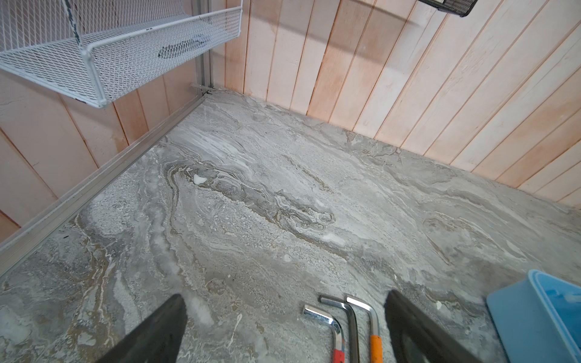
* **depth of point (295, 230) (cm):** 30.6
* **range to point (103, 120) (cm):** 33.8
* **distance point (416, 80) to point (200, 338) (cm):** 60.6
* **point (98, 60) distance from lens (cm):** 16.7
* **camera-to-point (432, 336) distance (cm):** 6.6
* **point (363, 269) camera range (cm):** 28.9
